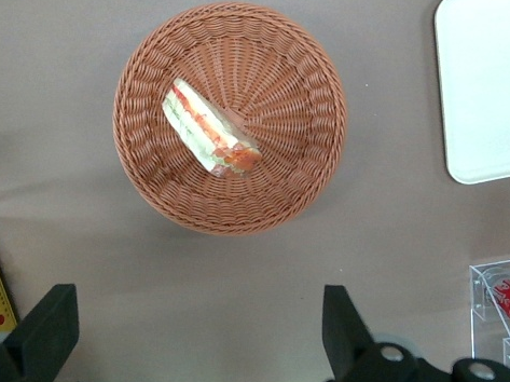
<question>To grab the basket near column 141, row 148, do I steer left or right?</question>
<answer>Left</answer>
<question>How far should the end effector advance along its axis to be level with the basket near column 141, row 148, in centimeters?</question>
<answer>Around 39.7 cm</answer>
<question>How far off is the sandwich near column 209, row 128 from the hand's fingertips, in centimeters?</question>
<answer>Around 32.2 cm</answer>
